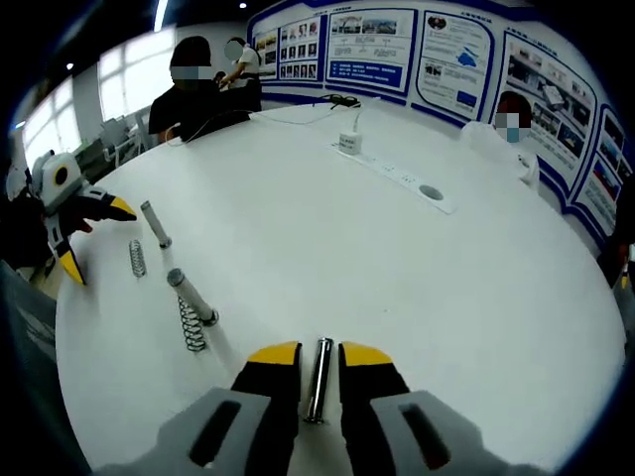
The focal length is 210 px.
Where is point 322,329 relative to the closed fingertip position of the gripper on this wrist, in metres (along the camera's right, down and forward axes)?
(-0.002, -0.001, 0.016)

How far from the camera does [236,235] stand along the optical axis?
0.20 metres

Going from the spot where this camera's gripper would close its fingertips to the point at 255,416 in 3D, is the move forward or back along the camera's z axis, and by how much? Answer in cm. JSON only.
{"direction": "back", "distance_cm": 7.9}

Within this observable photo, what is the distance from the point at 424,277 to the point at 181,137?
65.5 cm

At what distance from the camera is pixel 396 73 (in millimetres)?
1452

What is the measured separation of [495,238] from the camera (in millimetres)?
223

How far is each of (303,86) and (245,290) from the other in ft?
10.83

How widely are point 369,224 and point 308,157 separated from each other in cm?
18.8

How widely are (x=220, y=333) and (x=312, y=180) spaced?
8.74 inches

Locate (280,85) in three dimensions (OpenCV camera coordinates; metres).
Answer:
(-0.684, -2.696, 2.726)

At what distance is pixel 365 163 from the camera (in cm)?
33.3

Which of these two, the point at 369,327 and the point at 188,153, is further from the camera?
the point at 188,153

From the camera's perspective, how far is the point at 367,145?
0.40m

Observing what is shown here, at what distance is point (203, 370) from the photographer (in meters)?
0.11

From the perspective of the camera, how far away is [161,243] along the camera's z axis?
7.14 inches

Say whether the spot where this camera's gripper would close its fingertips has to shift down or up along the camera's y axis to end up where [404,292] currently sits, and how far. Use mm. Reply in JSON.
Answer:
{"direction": "up", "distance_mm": 22}

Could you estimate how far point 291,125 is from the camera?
1.600 ft

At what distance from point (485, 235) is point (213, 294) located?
33.2cm

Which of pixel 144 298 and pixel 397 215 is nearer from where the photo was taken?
pixel 144 298

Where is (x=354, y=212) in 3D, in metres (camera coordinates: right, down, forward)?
(0.039, -0.037, 0.235)

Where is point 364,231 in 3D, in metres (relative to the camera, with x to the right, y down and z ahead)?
(0.045, -0.014, 0.214)

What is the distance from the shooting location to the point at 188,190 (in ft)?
0.86

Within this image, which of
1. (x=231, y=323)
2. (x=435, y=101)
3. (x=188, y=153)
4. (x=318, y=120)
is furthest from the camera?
(x=435, y=101)

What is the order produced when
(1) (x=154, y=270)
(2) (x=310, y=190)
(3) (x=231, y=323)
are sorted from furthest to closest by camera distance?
1. (2) (x=310, y=190)
2. (1) (x=154, y=270)
3. (3) (x=231, y=323)

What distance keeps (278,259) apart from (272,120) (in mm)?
533

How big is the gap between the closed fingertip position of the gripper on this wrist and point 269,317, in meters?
0.05

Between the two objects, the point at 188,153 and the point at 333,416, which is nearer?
the point at 333,416
